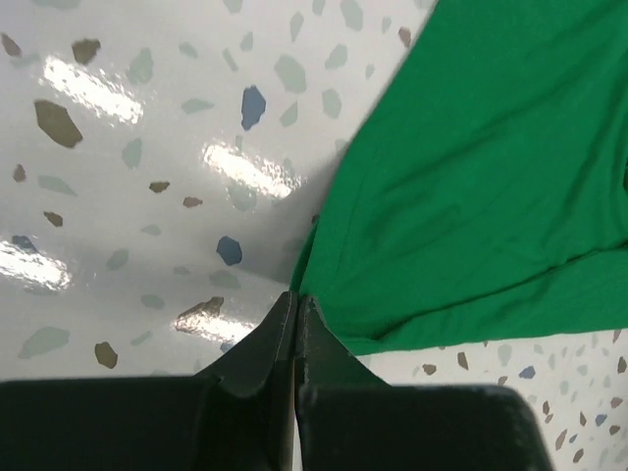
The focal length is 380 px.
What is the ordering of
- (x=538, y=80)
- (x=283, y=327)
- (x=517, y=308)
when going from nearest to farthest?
(x=283, y=327) → (x=538, y=80) → (x=517, y=308)

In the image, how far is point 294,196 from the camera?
0.208 metres

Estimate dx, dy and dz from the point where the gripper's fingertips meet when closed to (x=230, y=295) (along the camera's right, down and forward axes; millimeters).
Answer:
(-39, 6, 52)

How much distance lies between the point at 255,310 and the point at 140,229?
0.072 meters

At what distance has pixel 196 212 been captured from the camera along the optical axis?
0.188 m

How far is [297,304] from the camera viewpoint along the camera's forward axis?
12.9 cm

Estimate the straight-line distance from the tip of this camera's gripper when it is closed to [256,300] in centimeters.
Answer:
6.5

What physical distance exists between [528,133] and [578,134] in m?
0.058

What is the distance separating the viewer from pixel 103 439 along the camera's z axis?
3.0cm

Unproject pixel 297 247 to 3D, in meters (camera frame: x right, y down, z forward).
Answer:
(-0.013, 0.005, 0.213)

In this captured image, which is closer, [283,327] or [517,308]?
[283,327]

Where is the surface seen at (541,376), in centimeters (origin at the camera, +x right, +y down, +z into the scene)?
(18.7, 11.7, 32.1)

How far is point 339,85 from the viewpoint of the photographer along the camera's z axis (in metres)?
0.210

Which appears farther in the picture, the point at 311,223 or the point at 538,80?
the point at 538,80

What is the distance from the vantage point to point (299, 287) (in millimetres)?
213

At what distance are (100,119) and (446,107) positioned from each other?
0.191 m

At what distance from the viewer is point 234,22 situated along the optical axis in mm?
183

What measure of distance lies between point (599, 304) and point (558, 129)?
0.161 metres

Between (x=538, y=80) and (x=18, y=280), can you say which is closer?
(x=18, y=280)

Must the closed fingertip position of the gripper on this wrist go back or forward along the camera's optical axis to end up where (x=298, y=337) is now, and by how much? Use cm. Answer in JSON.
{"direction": "back", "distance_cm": 4.9}

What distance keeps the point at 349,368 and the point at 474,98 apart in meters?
0.224

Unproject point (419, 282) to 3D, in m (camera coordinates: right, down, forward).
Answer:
(0.064, 0.028, 0.246)

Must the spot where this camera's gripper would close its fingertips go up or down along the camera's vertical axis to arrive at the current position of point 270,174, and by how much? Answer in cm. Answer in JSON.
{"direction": "up", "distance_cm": 5.8}

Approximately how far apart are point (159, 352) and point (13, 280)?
0.230 ft

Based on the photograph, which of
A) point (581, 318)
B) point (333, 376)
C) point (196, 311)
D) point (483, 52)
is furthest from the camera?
point (581, 318)

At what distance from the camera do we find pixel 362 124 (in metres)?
0.219

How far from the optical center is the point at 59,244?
0.166m
